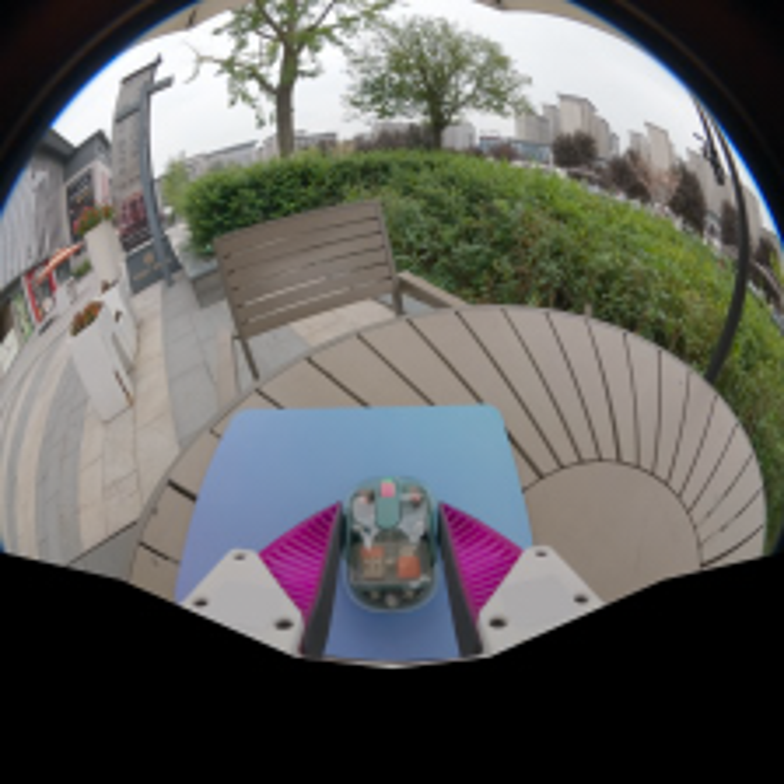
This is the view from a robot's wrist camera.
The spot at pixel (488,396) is 0.0 inches above the tabletop.
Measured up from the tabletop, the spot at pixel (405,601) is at 1.4 inches.
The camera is 8.4 inches above the tabletop.
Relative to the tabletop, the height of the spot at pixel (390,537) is 2.1 inches.
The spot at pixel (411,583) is 1.7 inches above the tabletop.
